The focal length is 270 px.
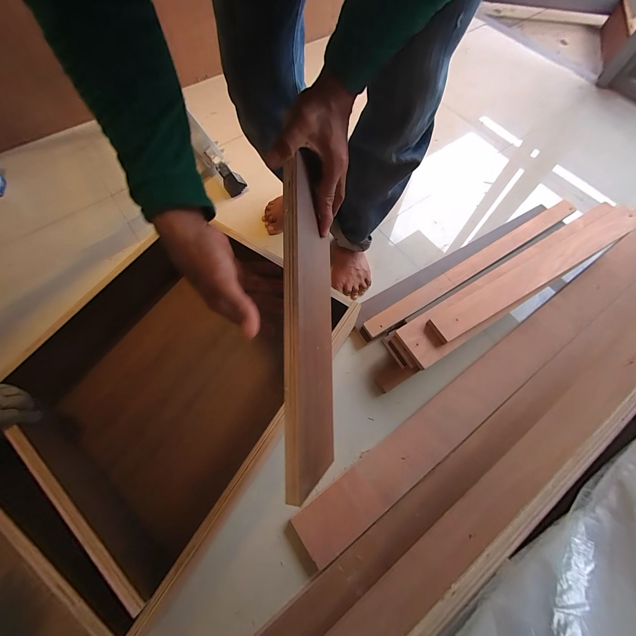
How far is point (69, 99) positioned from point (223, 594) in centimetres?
139.8

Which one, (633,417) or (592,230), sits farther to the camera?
(592,230)

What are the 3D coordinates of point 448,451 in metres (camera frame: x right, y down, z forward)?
(0.271, 0.278, 0.571)

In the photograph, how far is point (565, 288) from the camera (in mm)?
737

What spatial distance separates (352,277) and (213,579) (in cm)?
68.4

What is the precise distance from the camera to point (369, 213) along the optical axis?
0.57 metres

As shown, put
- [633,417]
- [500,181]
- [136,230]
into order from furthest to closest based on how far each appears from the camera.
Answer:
[500,181] → [136,230] → [633,417]

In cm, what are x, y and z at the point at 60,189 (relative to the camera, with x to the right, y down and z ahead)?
(-79.8, -40.1, 85.2)

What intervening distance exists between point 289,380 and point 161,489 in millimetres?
422

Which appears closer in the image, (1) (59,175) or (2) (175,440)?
(2) (175,440)

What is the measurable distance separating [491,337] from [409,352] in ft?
0.88

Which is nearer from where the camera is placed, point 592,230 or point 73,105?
point 592,230

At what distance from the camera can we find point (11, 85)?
795mm

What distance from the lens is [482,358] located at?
0.68 m

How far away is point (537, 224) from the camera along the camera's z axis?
0.78 metres

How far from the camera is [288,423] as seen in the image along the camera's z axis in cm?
30.5

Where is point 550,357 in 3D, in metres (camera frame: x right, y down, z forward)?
(0.570, 0.096, 0.671)

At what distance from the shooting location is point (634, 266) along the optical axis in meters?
0.76

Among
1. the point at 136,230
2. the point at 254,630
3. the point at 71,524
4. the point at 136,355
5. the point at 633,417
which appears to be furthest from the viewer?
the point at 136,230

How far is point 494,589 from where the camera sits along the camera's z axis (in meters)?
0.27

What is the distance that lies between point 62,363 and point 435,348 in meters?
0.78

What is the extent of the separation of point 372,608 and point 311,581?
0.22 m

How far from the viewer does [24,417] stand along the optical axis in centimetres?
48.0
